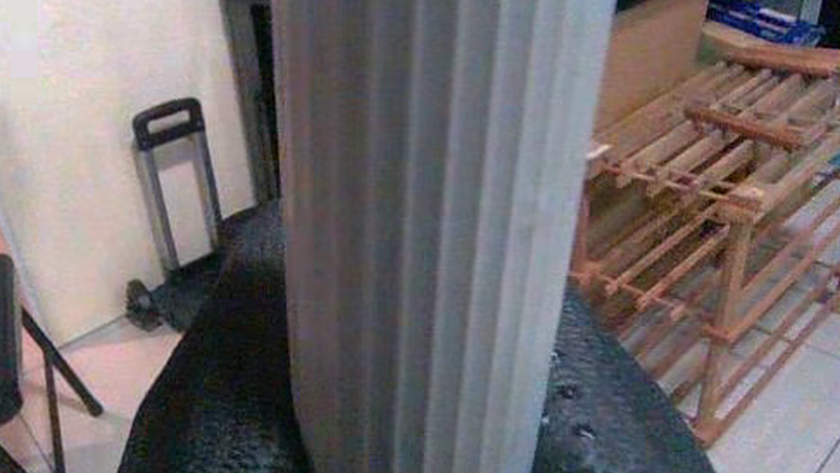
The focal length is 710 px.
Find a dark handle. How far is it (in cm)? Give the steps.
Pixel: (147, 137)
Endpoints: (135, 133), (201, 111)
Apparent size = √((201 - 135)² + (133 - 111)²) = 70 px
Actual size ≈ 13.9 cm
Depth = focal length · actual size / apparent size = 710 · 13.9 / 70 = 141.0 cm
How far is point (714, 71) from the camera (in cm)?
116.5
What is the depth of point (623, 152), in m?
0.96
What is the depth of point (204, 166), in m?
1.46
